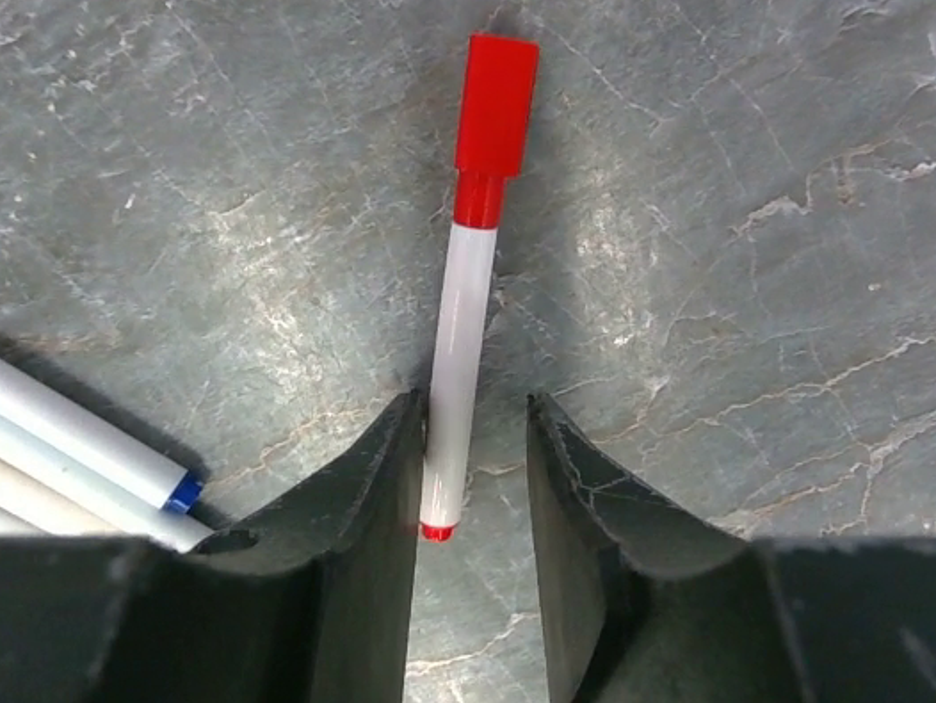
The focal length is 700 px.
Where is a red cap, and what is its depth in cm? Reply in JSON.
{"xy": [500, 61], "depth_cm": 12.1}
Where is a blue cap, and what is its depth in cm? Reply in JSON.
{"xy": [187, 492], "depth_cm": 15.3}
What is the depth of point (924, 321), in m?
0.147
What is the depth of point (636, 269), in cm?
14.3
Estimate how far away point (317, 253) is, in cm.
14.2
